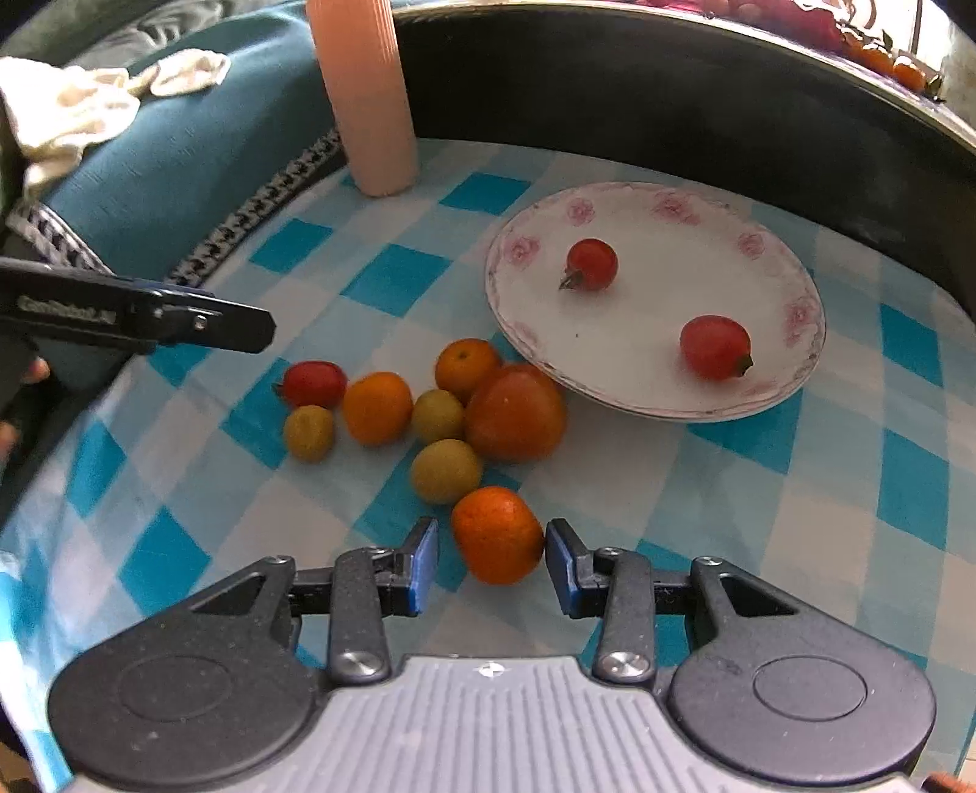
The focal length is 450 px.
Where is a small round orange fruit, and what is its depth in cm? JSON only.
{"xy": [496, 534], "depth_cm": 13.0}
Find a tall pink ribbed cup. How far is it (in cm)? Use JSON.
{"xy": [373, 98], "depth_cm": 25.7}
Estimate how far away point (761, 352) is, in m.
0.202
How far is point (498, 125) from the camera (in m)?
0.345
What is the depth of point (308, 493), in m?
0.204
